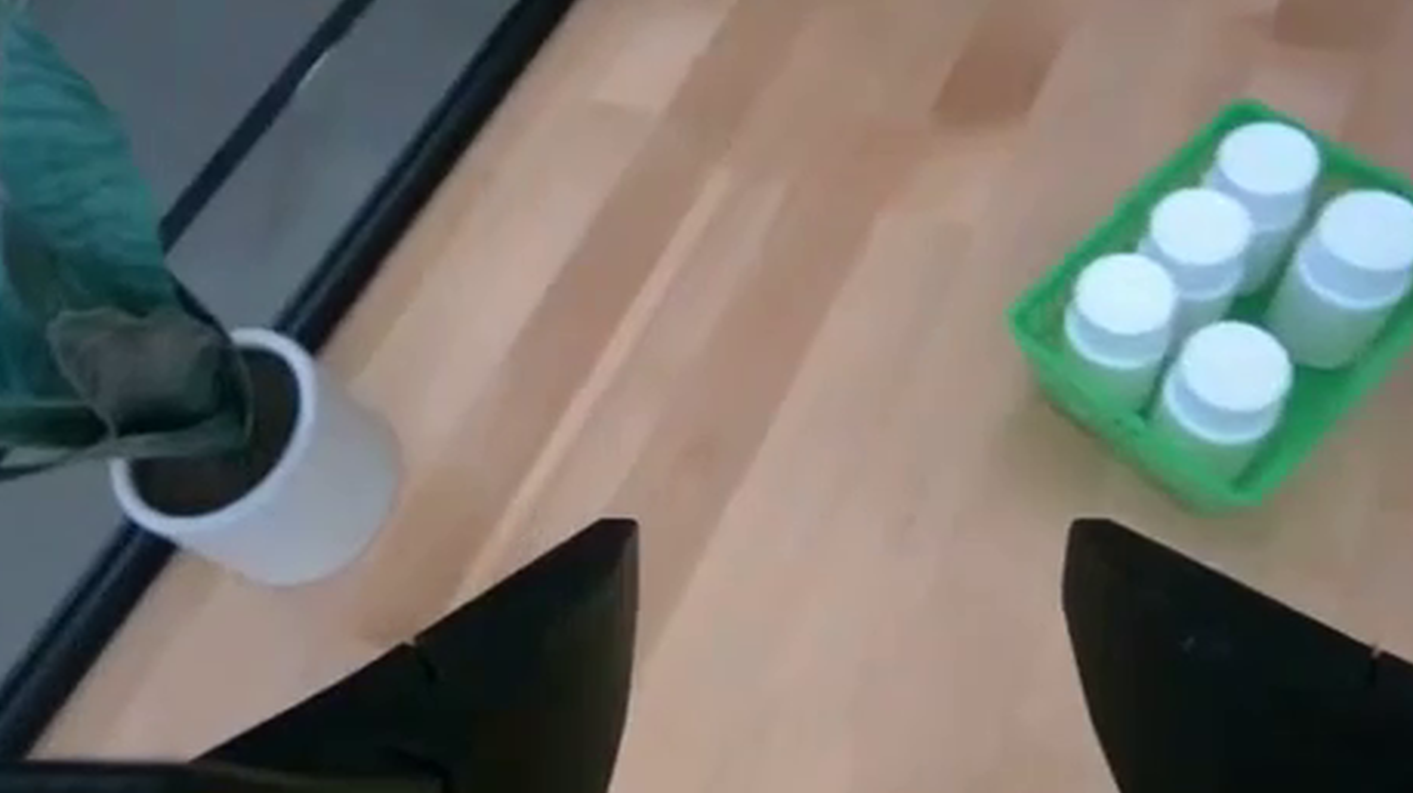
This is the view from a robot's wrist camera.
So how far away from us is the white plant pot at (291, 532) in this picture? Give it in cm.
Around 42.1 cm
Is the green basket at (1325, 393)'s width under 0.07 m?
No
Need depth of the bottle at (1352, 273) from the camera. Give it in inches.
Around 14.0 in
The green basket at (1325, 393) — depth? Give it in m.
Around 0.397 m
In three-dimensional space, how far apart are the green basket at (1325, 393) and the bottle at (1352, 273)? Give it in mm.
Around 62 mm
